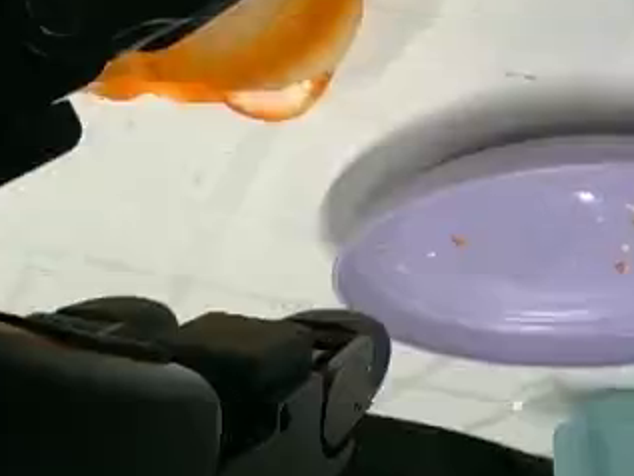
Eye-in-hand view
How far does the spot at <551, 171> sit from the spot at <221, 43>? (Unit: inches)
~5.0 inches.
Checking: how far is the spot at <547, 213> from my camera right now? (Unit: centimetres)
~33.4 centimetres.
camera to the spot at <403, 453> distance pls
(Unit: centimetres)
~87.7 centimetres.
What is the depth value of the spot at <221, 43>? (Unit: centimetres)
~19.5 centimetres.
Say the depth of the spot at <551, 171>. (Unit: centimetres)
~26.7 centimetres.
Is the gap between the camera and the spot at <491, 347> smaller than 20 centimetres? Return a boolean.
False
